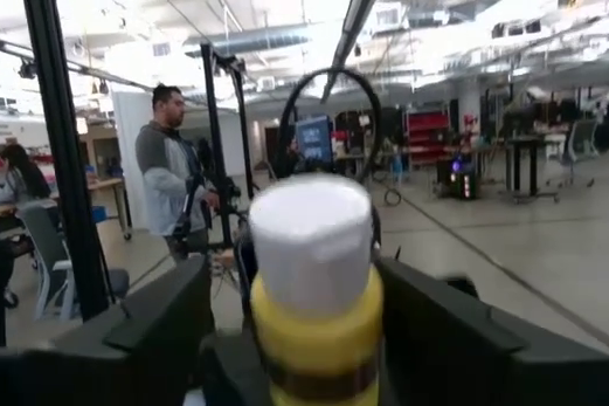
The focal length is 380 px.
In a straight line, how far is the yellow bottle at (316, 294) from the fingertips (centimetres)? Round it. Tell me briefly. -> Roughly 3 centimeters.
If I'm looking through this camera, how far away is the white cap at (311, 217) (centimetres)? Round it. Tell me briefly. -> I'd estimate 8 centimeters.
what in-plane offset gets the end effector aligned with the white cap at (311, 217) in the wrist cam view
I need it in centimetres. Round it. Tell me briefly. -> Move 0 centimeters right and 3 centimeters up.
